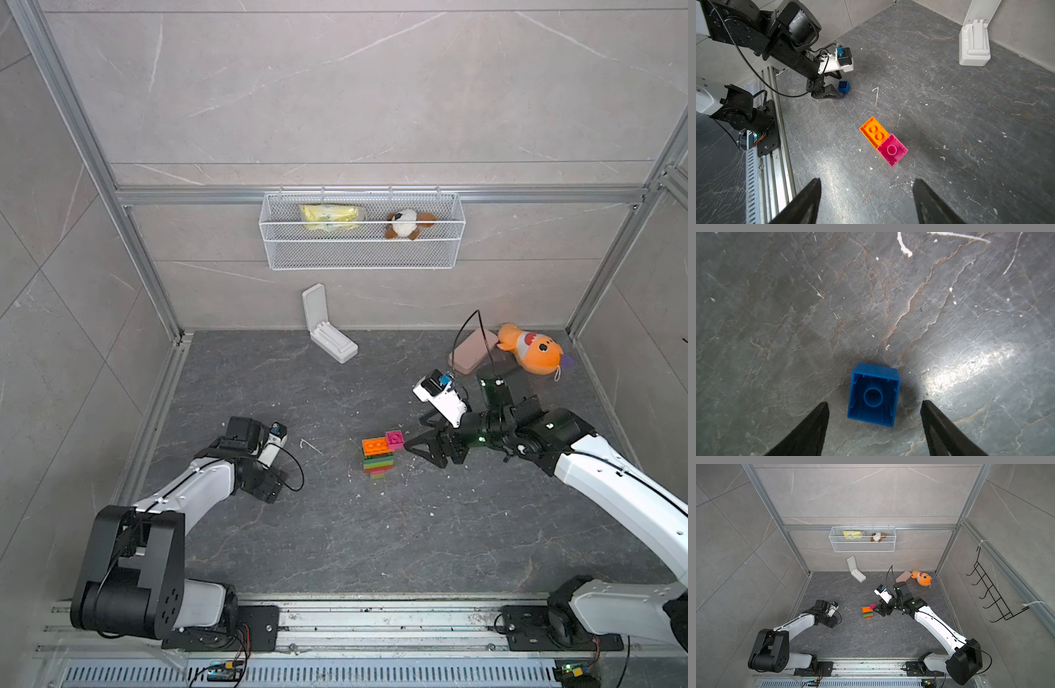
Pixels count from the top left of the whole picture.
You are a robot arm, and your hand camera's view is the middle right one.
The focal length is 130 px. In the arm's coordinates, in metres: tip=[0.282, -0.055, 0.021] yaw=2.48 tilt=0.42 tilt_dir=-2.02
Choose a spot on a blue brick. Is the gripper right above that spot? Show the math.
Blue brick: pixel (873, 395)
Where the gripper would land: (875, 410)
Offset right in the image ≈ 0.000 m
Offset up in the image ≈ 0.013 m
Image right, in the arm's axes = (cos(yaw), sin(yaw)) = (cos(2.48), sin(2.48)) = (-0.789, 0.614)
Image up, in the arm's axes = (-sin(yaw), cos(yaw)) = (-0.614, -0.789)
Move = offset right * image right + offset up * image up = 0.000 * (-0.789, 0.614) + 0.013 * (-0.614, -0.789) = (-0.008, -0.010) m
Target = tip + move = (0.282, -0.055) + (-0.008, -0.010) = (0.274, -0.065) m
Length of the move = sqrt((-0.008)^2 + (-0.010)^2) = 0.013 m
Lined up (within 0.02 m)? 0.013 < 0.02, so yes
